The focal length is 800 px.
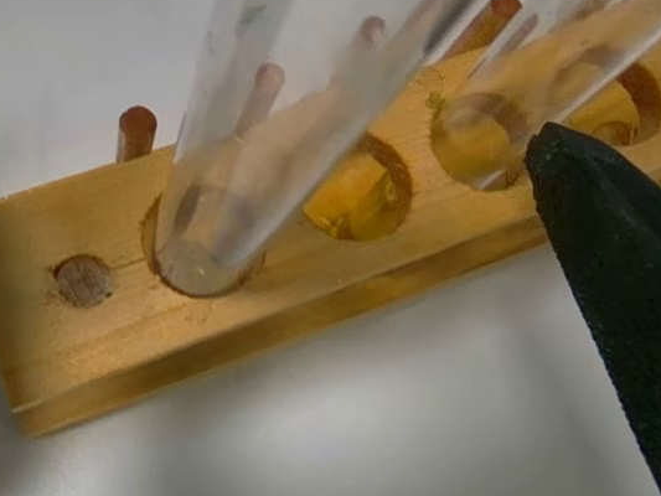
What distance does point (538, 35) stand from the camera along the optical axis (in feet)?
0.43

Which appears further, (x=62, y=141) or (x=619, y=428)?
(x=619, y=428)

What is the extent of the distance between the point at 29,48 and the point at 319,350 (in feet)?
0.42

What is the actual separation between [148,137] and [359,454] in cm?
11.1

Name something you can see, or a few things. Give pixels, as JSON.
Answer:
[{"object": "blue test tube", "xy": [329, 19]}]

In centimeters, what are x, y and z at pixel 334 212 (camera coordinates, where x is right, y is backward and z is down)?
(0.0, -15.7, -0.7)

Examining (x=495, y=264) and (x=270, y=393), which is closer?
(x=270, y=393)

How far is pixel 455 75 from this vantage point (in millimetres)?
165

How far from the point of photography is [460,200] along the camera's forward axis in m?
0.16

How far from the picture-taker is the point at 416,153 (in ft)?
0.51

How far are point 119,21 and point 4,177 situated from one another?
0.211 feet

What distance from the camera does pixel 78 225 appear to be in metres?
0.13

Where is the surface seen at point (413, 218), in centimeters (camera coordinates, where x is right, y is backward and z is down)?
(1.4, -15.3, -0.6)

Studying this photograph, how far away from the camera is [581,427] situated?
24.7cm

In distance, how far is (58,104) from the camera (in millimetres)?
231

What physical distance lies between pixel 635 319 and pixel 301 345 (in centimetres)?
13.5

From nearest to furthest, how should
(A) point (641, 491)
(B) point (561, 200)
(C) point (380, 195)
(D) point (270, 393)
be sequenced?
(B) point (561, 200) < (C) point (380, 195) < (D) point (270, 393) < (A) point (641, 491)

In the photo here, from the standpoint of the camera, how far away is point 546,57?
0.13m
